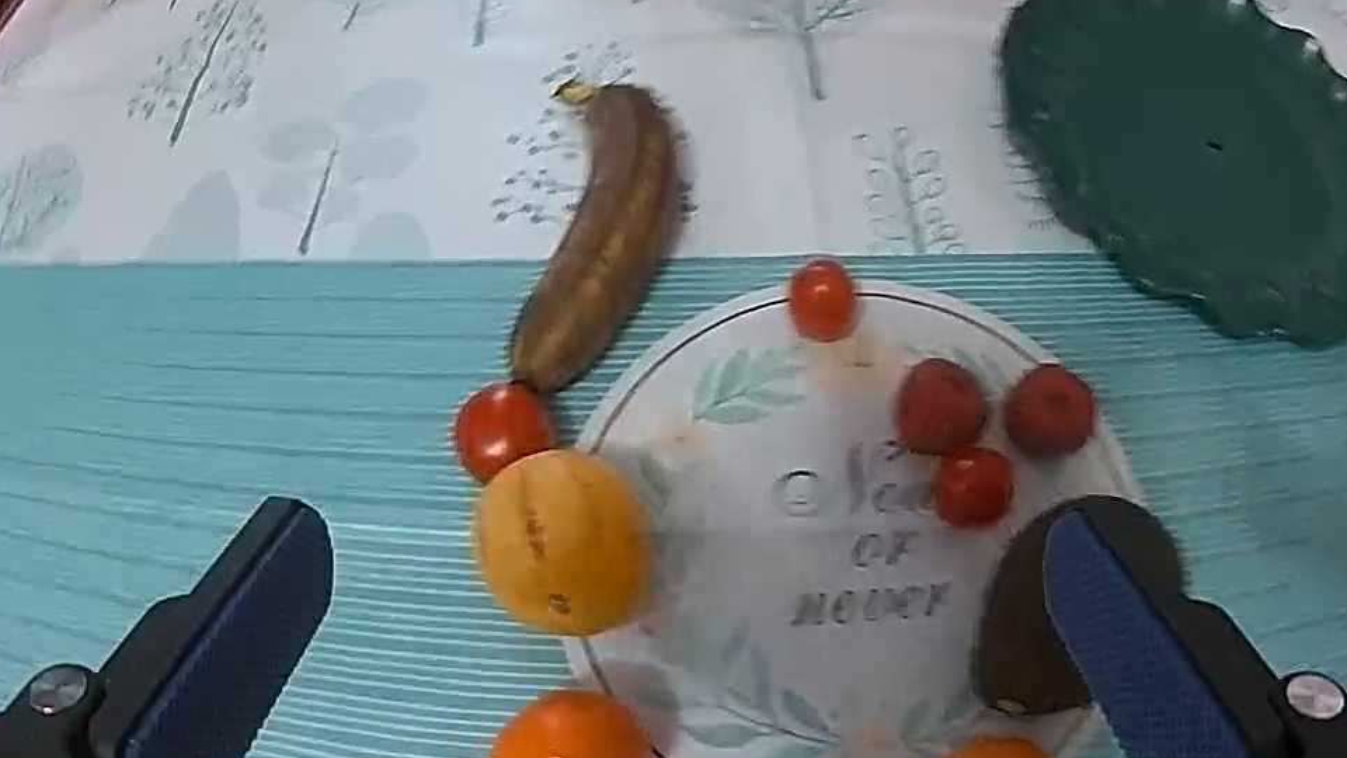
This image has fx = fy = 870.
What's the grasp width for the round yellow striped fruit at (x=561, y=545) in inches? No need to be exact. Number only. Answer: 2
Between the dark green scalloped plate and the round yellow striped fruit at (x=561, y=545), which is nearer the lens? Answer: round yellow striped fruit
